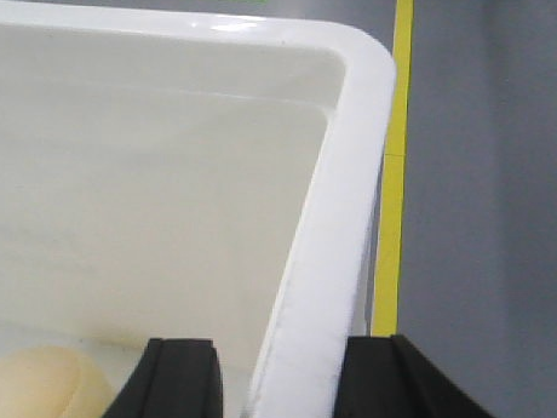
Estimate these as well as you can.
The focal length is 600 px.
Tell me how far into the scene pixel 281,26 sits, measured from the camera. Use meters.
around 0.182m
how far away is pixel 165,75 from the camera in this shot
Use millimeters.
around 190mm
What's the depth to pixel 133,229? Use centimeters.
around 25.6cm
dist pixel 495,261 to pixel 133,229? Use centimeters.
around 89.0cm
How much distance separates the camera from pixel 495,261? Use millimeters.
around 1029mm
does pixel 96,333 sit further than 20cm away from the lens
yes
